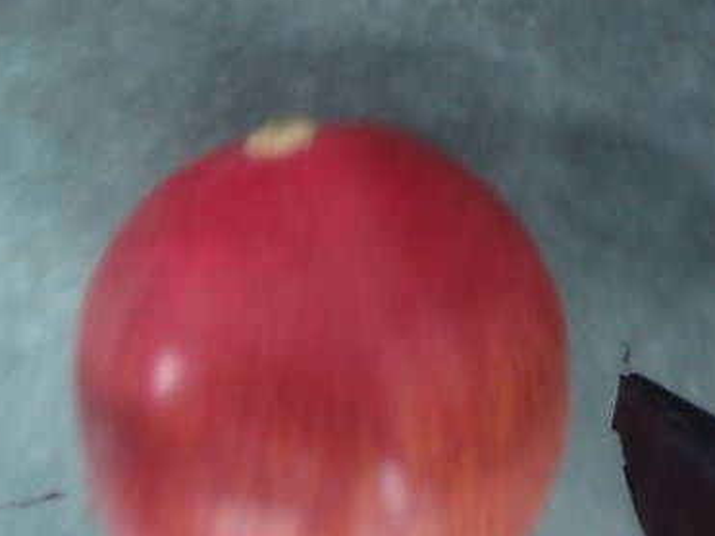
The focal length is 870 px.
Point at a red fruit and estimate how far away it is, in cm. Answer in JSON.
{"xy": [322, 378], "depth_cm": 10.7}
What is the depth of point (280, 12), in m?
0.17
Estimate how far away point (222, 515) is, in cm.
10.8
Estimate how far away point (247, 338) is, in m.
0.11
